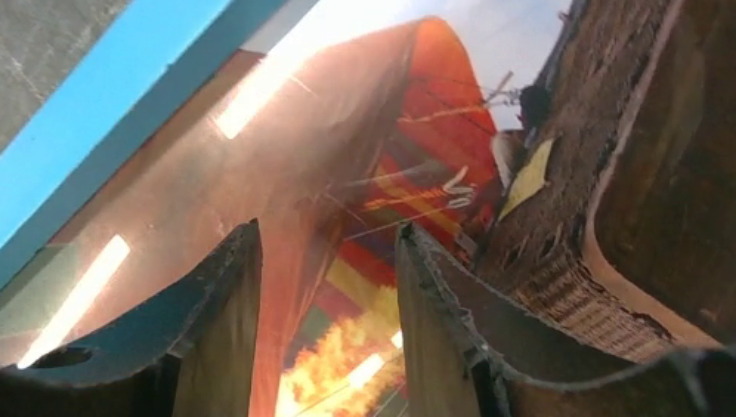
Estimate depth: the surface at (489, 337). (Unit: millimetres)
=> About 83 millimetres
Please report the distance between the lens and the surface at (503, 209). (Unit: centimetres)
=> About 15.0 centimetres
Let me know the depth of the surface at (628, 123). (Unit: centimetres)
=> About 13.8 centimetres
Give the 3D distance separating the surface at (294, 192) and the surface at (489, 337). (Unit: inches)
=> About 3.7 inches
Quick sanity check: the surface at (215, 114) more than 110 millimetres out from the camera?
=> Yes
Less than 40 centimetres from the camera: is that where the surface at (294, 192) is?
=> Yes
